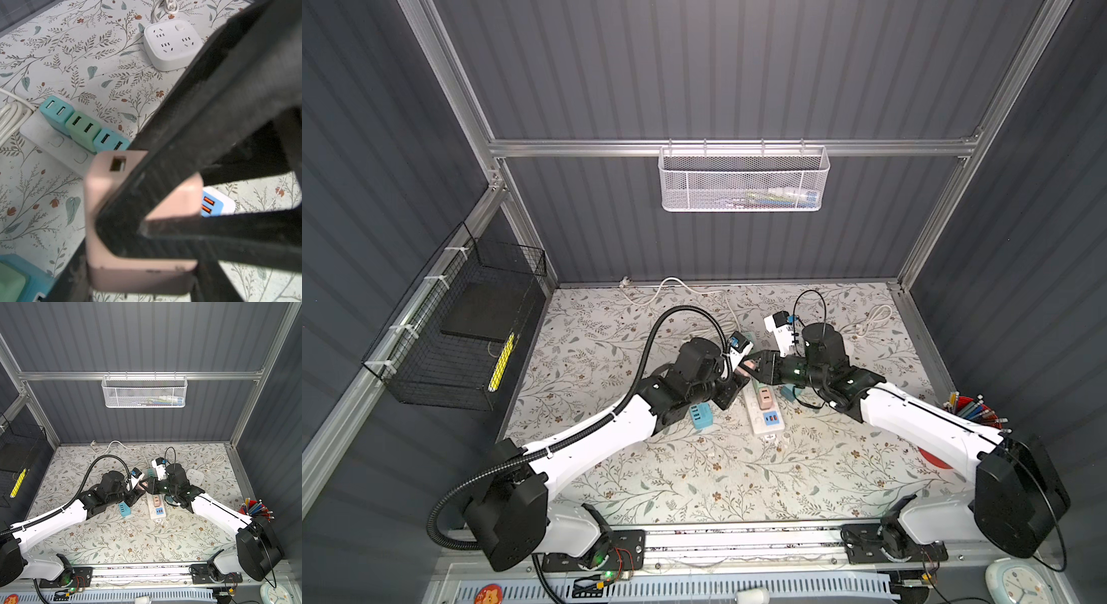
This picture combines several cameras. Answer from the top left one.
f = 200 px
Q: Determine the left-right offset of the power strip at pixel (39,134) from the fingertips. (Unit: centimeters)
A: For the power strip at pixel (39,134): 14.0 centimeters to the left.
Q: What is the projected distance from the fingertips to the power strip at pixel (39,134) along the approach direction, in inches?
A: That'd be 7.6 inches.
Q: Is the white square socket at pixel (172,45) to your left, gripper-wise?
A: no
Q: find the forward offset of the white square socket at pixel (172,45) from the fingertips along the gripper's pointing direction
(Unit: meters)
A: Still 0.331 meters.
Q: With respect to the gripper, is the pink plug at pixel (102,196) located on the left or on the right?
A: Confirmed: left.
